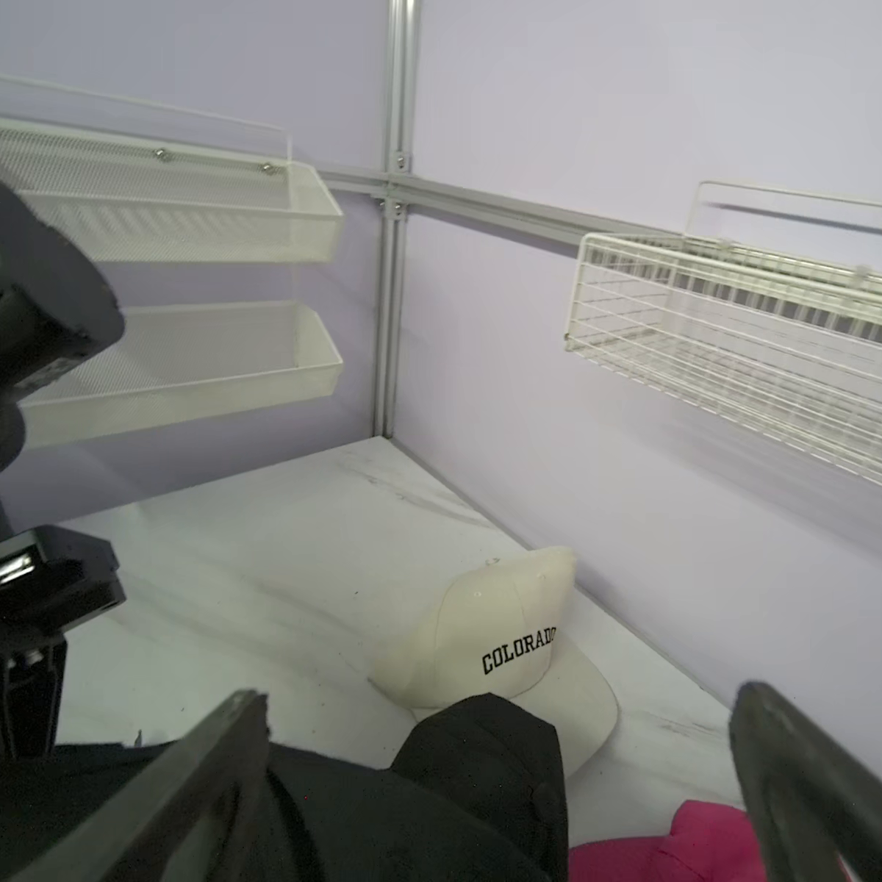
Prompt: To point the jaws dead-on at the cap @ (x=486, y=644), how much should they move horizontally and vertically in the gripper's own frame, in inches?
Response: Shift 0.4 inches to the left and 11.1 inches down.

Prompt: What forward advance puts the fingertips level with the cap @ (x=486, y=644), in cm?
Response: 26.4 centimeters or so.

